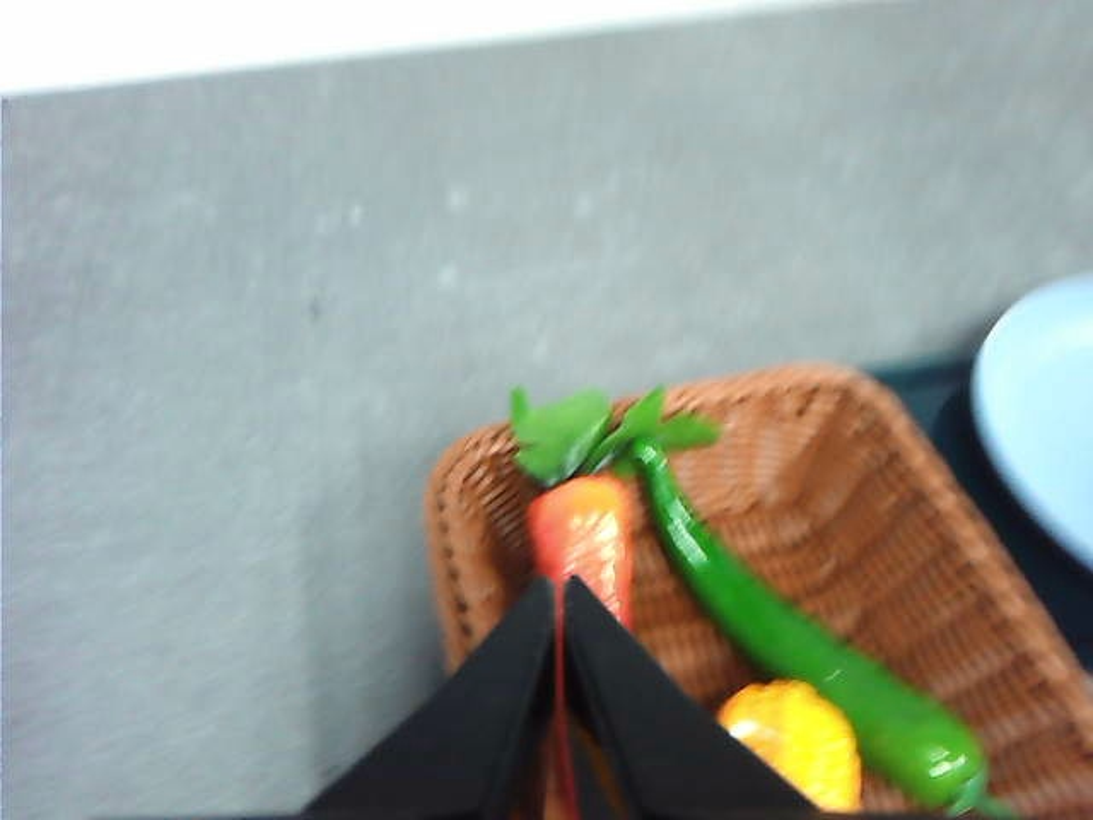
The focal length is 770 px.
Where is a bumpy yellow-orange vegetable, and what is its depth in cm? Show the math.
Location: (783, 721)
Edges: (744, 688), (860, 784)
Size in pixels = √((860 - 744)² + (784 - 688)²) = 151 px
Actual size ≈ 4.8 cm
Depth = focal length × actual size / size in pixels = 770 × 4.8 / 151 = 24.5 cm
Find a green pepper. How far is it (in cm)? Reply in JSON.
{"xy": [912, 742], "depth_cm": 25.8}
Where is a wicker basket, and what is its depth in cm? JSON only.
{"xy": [822, 479], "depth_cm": 34.5}
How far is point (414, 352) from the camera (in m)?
0.427
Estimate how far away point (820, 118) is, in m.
0.577
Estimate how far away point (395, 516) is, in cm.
36.1
